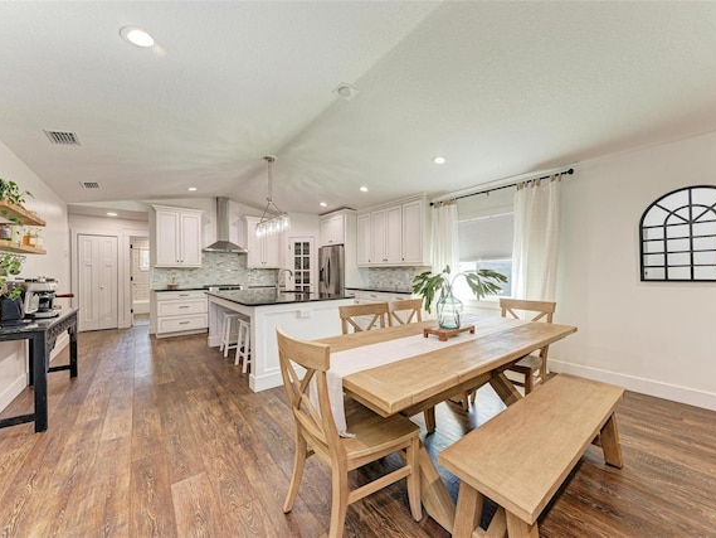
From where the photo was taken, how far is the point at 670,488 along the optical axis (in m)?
1.65

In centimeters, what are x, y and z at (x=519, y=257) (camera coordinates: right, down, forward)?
(196, -14, 362)

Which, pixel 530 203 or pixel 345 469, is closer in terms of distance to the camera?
pixel 345 469

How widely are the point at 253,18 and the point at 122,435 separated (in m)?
2.84

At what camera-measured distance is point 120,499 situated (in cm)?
158

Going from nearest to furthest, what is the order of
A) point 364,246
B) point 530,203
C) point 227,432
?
point 227,432, point 530,203, point 364,246

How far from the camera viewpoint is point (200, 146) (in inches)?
119

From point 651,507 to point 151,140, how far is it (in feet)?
14.2

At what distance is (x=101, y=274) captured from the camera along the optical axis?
6094mm

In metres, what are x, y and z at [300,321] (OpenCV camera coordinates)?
(-0.66, 0.60, 3.38)

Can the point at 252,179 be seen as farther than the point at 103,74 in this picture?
Yes

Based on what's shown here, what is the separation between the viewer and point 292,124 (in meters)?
2.73

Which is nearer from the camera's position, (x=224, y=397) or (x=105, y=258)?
(x=224, y=397)

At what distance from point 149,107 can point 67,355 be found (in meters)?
4.05

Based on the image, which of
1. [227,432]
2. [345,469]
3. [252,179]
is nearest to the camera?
[345,469]

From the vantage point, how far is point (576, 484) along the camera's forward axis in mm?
1705

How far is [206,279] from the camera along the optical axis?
6165 mm

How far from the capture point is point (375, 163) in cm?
364

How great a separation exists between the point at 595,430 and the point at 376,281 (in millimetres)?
4611

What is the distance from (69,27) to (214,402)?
107 inches

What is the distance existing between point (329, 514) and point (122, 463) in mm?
1394

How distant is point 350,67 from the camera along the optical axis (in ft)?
6.40

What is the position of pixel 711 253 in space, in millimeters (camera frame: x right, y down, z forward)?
(3032, -132, 2540)
